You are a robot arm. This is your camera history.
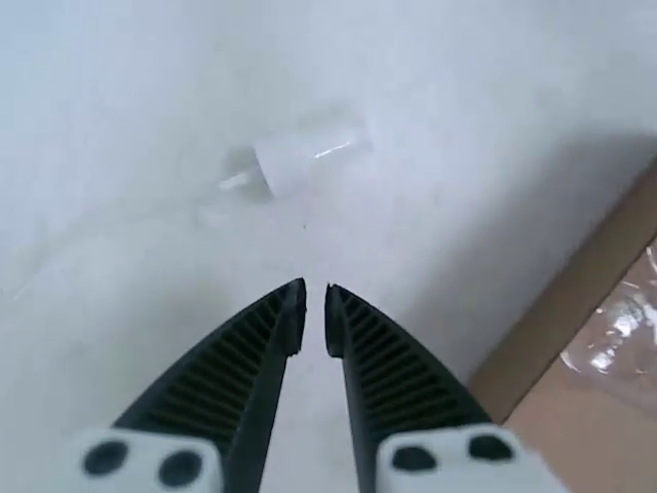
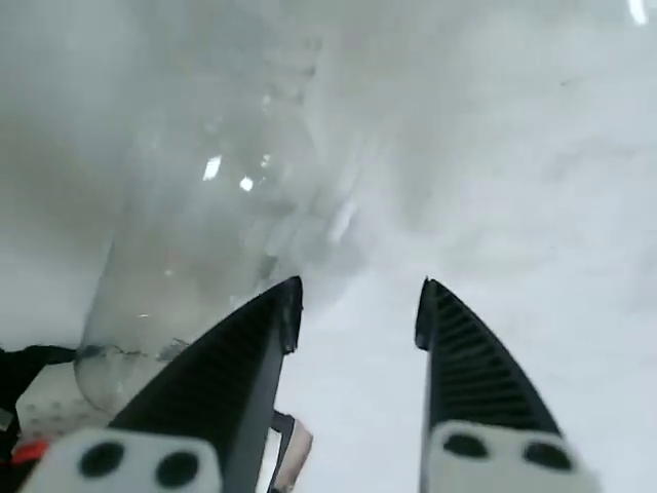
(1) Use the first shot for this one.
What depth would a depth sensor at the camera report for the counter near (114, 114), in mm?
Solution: Roughly 205 mm
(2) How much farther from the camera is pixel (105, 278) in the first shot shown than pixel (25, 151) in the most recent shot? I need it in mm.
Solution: 66 mm
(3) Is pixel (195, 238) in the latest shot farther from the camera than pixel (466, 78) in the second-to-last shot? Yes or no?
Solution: No
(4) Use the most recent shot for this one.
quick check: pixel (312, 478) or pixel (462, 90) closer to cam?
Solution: Pixel (462, 90)
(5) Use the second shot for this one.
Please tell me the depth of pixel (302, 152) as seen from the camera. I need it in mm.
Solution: Roughly 128 mm
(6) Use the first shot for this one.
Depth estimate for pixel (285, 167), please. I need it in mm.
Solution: Roughly 201 mm
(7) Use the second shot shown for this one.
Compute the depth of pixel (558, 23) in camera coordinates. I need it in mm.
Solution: Roughly 108 mm
